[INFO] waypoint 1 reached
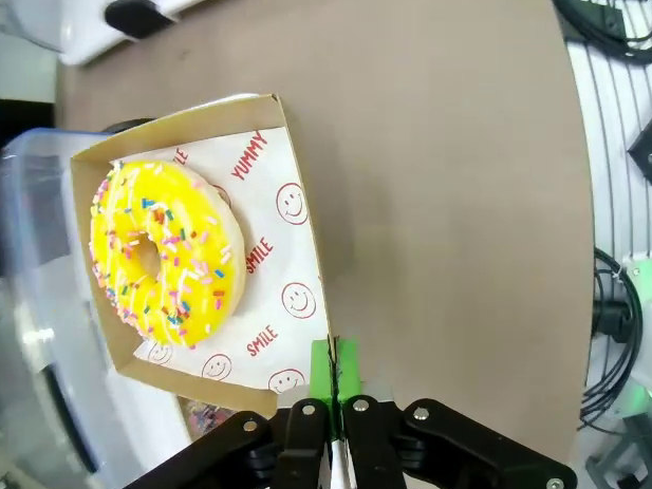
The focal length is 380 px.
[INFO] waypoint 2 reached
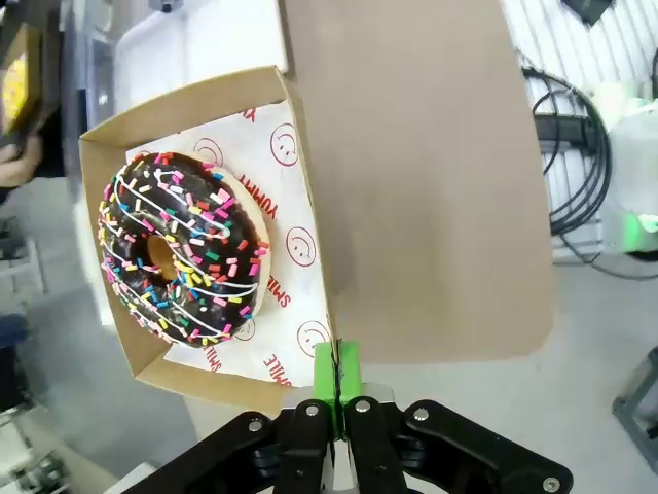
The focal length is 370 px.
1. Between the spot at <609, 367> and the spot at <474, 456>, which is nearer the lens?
The spot at <474, 456> is nearer the lens.
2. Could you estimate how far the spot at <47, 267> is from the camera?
Roughly 94.4 inches.
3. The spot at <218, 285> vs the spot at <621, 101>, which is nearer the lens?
The spot at <218, 285> is the nearer one.
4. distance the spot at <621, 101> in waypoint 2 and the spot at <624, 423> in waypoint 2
Approximately 47.0 inches.
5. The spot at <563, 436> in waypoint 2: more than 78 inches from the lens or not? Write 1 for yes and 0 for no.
0
